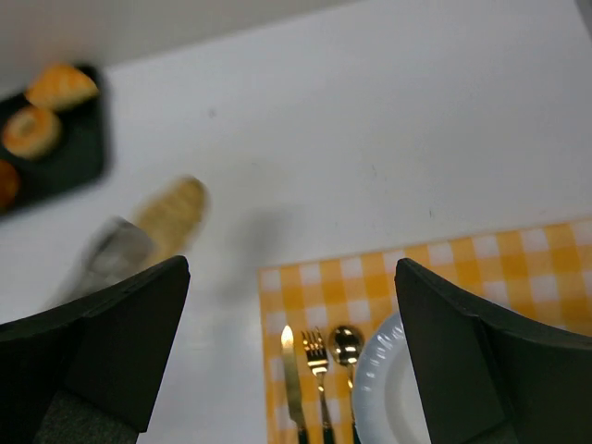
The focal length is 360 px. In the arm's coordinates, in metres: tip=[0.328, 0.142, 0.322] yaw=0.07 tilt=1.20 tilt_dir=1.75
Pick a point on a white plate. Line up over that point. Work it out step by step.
White plate: pixel (387, 402)
Where the gripper would land: (369, 313)
Error right in the image ~ 0.015 m
Error up in the image ~ -0.091 m
Image right, in the arm's axes = (cos(yaw), sin(yaw)) = (cos(0.07), sin(0.07)) = (0.998, 0.070)
Image up, in the arm's axes = (-sin(yaw), cos(yaw)) = (-0.070, 0.998)
Move = error right * image right + error up * image up = 0.015 * (0.998, 0.070) + (-0.091) * (-0.070, 0.998) = (0.021, -0.090) m
Goal = tip + move = (0.328, 0.142) + (0.021, -0.090) = (0.349, 0.052) m
Length of the move = sqrt(0.021**2 + (-0.090)**2) = 0.092 m
Already lined up (within 0.02 m)? 0.092 >= 0.02, so no
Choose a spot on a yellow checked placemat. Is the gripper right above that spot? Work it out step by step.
Yellow checked placemat: pixel (533, 270)
Where the gripper would land: (369, 313)
Error right in the image ~ 0.176 m
Error up in the image ~ 0.041 m
Image right, in the arm's axes = (cos(yaw), sin(yaw)) = (cos(0.07), sin(0.07)) = (0.998, 0.070)
Image up, in the arm's axes = (-sin(yaw), cos(yaw)) = (-0.070, 0.998)
Move = error right * image right + error up * image up = 0.176 * (0.998, 0.070) + 0.041 * (-0.070, 0.998) = (0.173, 0.053) m
Goal = tip + move = (0.328, 0.142) + (0.173, 0.053) = (0.501, 0.195) m
Length of the move = sqrt(0.173**2 + 0.053**2) = 0.181 m
Lined up (within 0.02 m)? 0.181 >= 0.02, so no
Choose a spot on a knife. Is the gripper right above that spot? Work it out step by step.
Knife: pixel (289, 356)
Where the gripper would land: (369, 313)
Error right in the image ~ -0.097 m
Error up in the image ~ -0.048 m
Image right, in the arm's axes = (cos(yaw), sin(yaw)) = (cos(0.07), sin(0.07)) = (0.998, 0.070)
Image up, in the arm's axes = (-sin(yaw), cos(yaw)) = (-0.070, 0.998)
Move = error right * image right + error up * image up = -0.097 * (0.998, 0.070) + (-0.048) * (-0.070, 0.998) = (-0.093, -0.055) m
Goal = tip + move = (0.328, 0.142) + (-0.093, -0.055) = (0.235, 0.087) m
Length of the move = sqrt((-0.093)**2 + (-0.055)**2) = 0.108 m
Lined up (within 0.02 m)? 0.108 >= 0.02, so no
